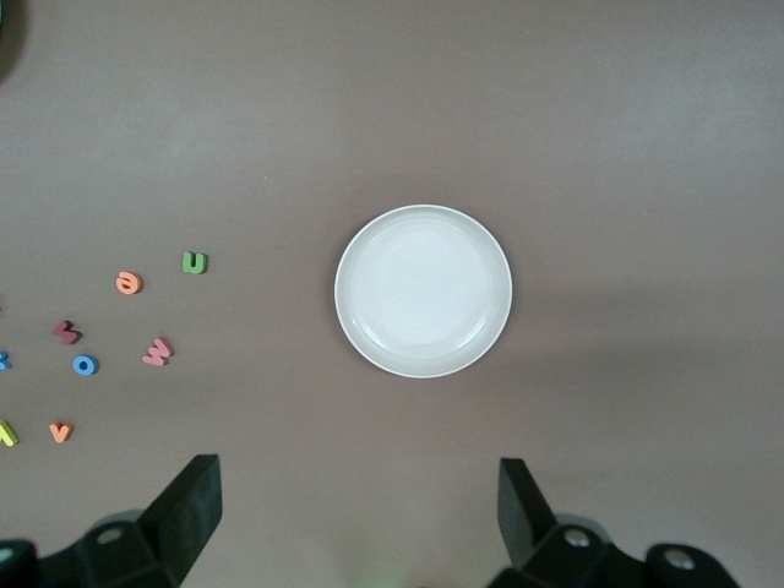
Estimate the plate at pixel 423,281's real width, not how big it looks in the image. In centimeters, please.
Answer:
Looks like 19.8 cm.
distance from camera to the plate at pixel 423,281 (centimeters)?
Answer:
Looks like 54.6 cm.
